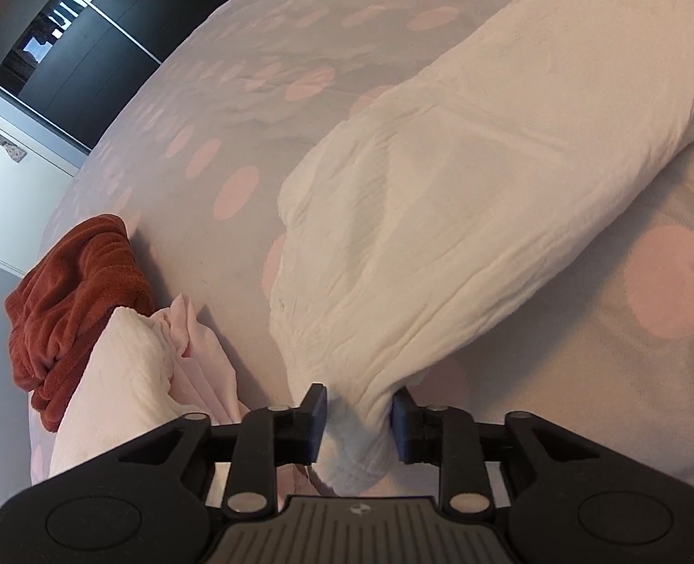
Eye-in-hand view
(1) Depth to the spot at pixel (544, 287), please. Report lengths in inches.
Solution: approx. 8.3 in
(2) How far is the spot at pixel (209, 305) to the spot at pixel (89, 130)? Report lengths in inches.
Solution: approx. 92.6 in
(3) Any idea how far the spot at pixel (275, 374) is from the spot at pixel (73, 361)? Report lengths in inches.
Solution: approx. 9.8 in
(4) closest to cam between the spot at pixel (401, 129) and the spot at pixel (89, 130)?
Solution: the spot at pixel (401, 129)
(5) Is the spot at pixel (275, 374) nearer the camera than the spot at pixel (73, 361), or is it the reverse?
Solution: the spot at pixel (275, 374)
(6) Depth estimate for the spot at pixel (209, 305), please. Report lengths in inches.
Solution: approx. 13.8 in
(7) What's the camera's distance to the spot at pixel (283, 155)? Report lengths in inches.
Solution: approx. 15.8 in
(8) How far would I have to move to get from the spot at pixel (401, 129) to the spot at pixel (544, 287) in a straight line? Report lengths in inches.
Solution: approx. 5.9 in
